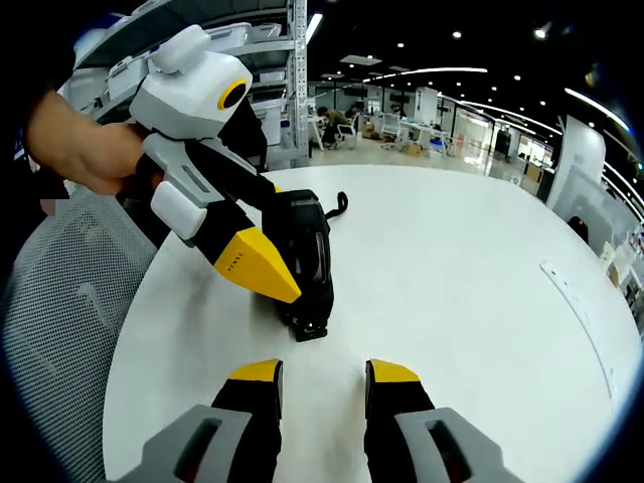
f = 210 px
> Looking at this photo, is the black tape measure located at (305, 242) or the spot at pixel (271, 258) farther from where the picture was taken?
the black tape measure located at (305, 242)
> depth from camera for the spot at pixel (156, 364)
4.8 inches
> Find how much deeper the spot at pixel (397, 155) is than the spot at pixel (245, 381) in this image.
141.3 inches
